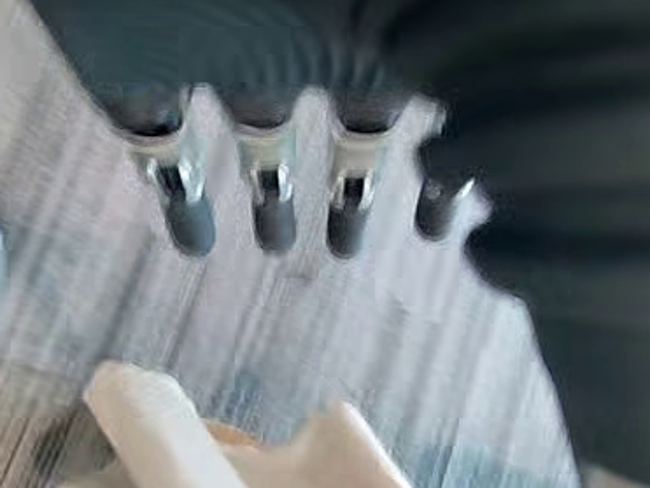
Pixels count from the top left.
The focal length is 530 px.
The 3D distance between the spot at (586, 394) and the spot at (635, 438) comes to 0.7 centimeters.
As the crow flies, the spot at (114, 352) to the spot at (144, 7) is 56.8 centimeters.
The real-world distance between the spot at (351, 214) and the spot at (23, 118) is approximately 51.0 centimeters.
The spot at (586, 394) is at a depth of 6.6 centimeters.
